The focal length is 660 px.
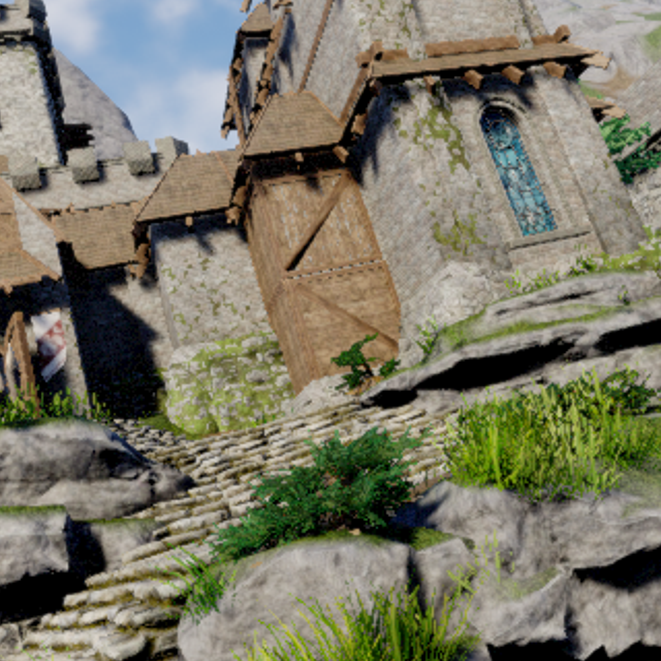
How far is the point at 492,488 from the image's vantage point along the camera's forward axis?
6282 mm

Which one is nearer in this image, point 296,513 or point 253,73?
point 296,513

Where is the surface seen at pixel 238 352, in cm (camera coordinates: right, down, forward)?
(-276, 63, 1977)

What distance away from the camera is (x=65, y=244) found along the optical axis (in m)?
20.1

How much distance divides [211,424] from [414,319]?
6.39 m

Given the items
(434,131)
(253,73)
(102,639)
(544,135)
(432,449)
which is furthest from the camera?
(253,73)

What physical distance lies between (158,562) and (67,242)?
14336 mm

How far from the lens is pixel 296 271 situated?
18.1 meters

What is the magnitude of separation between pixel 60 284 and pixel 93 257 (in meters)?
3.58

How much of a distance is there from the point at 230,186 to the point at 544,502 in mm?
17735

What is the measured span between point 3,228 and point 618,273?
16956 mm

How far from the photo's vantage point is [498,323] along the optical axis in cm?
1428

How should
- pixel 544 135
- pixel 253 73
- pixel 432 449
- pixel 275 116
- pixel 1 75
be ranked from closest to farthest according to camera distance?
1. pixel 432 449
2. pixel 544 135
3. pixel 275 116
4. pixel 253 73
5. pixel 1 75

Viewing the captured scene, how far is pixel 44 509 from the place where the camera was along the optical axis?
10.3m

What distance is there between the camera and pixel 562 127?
17770 mm

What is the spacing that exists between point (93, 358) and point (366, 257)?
32.8 feet

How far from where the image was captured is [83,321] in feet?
73.1

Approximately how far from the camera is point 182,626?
6074mm

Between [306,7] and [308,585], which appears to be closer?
[308,585]

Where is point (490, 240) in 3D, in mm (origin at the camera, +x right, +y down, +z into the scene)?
(3899, -2211, 16134)

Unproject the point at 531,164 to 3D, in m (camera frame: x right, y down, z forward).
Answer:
(5.44, -4.52, 17.86)

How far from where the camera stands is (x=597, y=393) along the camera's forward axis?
10.1 metres

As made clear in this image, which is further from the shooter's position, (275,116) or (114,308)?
(114,308)
